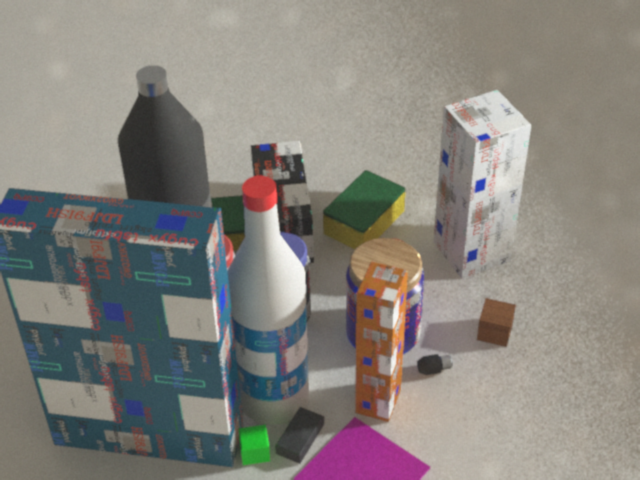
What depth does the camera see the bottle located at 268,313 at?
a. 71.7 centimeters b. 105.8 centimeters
b
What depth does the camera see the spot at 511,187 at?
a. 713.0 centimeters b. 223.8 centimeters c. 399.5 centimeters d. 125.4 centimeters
d
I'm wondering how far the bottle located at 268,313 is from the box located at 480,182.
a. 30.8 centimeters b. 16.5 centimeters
a
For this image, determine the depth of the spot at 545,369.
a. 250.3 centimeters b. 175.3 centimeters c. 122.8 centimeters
c
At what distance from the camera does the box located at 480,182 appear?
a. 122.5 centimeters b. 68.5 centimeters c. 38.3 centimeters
a
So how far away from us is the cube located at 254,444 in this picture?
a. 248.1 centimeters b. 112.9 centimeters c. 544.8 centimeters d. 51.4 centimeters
b
